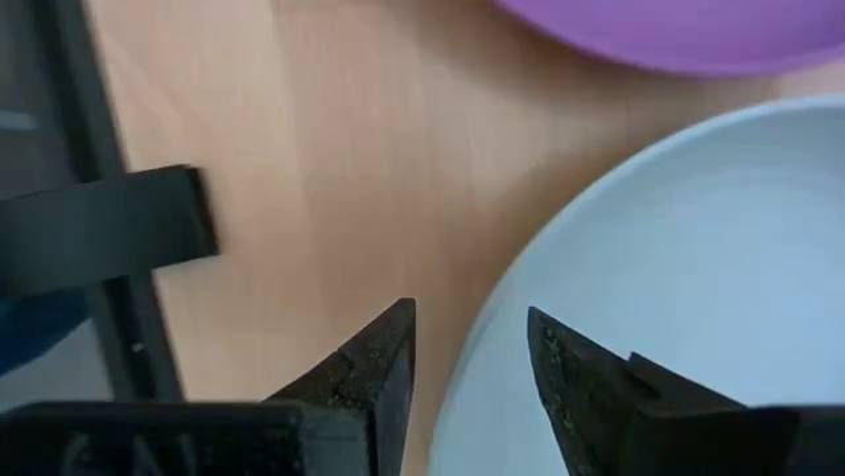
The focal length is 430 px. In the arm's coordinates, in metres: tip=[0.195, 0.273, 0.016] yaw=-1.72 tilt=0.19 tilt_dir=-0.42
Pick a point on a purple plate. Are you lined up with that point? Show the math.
Purple plate: pixel (684, 37)
Where the gripper would land: (454, 289)
Gap right in the picture ~ 0.059 m
Gap up in the picture ~ 0.072 m
Picture right, in the arm's axes = (cos(yaw), sin(yaw)) = (cos(-1.72), sin(-1.72)) = (-0.149, -0.989)
Picture up, in the arm's axes = (-sin(yaw), cos(yaw)) = (0.989, -0.149)
Move = gap right * picture right + gap up * picture up = 0.059 * (-0.149, -0.989) + 0.072 * (0.989, -0.149) = (0.062, -0.069) m
Target = tip + move = (0.195, 0.273) + (0.062, -0.069) = (0.257, 0.204) m
Length of the move = sqrt(0.062**2 + (-0.069)**2) = 0.093 m
Lined up (within 0.02 m)? 0.093 >= 0.02, so no
